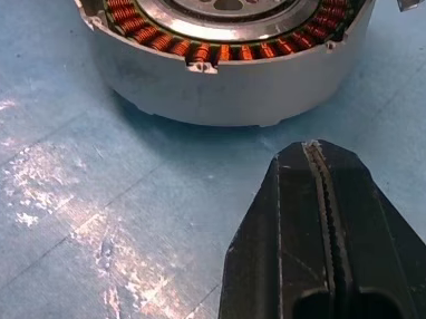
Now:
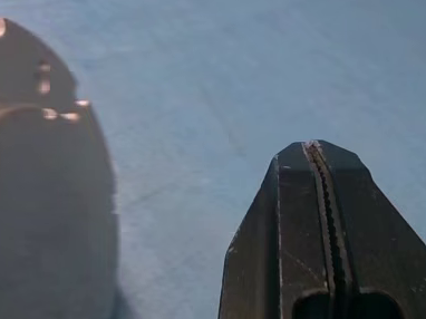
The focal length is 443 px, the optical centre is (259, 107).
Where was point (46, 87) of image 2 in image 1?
moved
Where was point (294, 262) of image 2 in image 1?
on the gripper
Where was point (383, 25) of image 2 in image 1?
out of view
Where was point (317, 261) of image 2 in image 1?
on the gripper
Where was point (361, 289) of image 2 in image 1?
on the gripper
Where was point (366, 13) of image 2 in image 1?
out of view
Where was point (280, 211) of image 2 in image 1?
on the gripper
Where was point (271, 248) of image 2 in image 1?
on the gripper
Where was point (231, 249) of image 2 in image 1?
on the gripper
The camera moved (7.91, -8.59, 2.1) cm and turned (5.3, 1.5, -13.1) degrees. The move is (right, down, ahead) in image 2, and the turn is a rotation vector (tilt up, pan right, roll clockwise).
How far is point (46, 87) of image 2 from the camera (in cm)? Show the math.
Same point in image 1: it moved, so can't triangulate
Depth by eye ≈ 9.8 cm
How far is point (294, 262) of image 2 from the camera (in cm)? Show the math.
Same point in image 1: it moves with the camera, so can't triangulate
Depth by eye ≈ 6.3 cm
